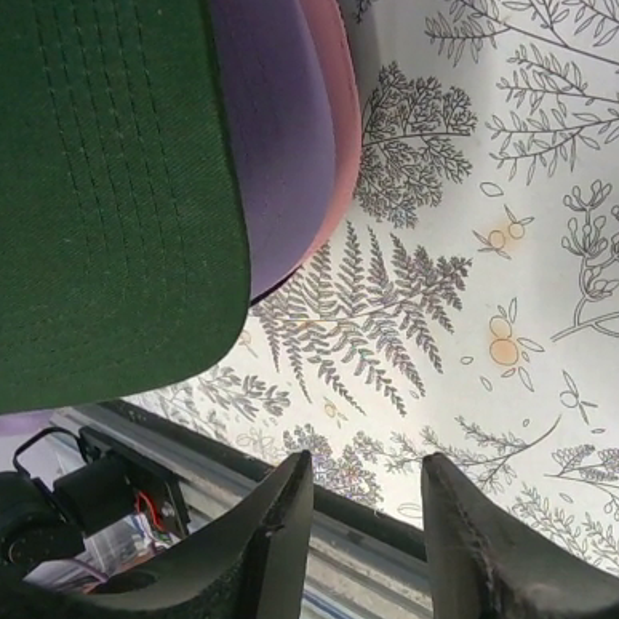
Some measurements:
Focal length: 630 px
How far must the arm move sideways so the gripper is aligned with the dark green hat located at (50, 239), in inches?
left: 3.1 inches
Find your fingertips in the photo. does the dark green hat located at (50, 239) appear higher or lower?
higher
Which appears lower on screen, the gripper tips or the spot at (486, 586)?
the spot at (486, 586)
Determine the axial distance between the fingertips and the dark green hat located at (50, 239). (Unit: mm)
about 43 millimeters
